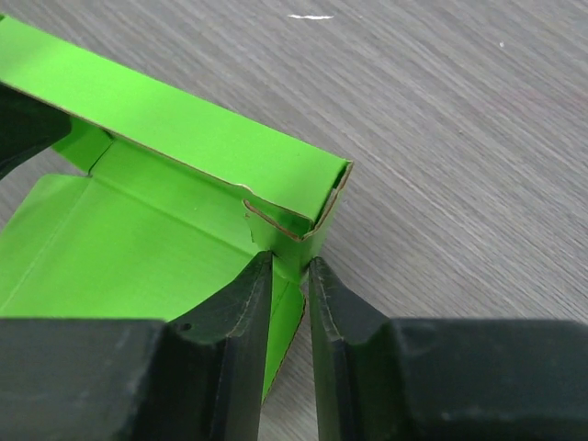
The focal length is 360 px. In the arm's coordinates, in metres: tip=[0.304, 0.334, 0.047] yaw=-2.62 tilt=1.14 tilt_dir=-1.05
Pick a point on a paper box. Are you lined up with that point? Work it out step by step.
Paper box: at (193, 187)
Where the gripper would land, going straight down: (288, 263)
Offset right in the image ≈ -0.048 m
Offset up in the image ≈ 0.040 m
Image right, in the arm's axes = (cos(yaw), sin(yaw)) = (cos(-2.62), sin(-2.62)) = (-0.867, -0.498)
Image up, in the arm's axes = (-sin(yaw), cos(yaw)) = (0.498, -0.867)
Move = offset right × image right + offset up × image up = -0.048 × (-0.867, -0.498) + 0.040 × (0.498, -0.867) = (0.062, -0.011) m
Goal = tip + move = (0.304, 0.334) + (0.062, -0.011) = (0.366, 0.323) m
Length of the move = √(0.062² + (-0.011)²) = 0.063 m
Lined up (within 0.02 m)? 0.063 ≥ 0.02, so no
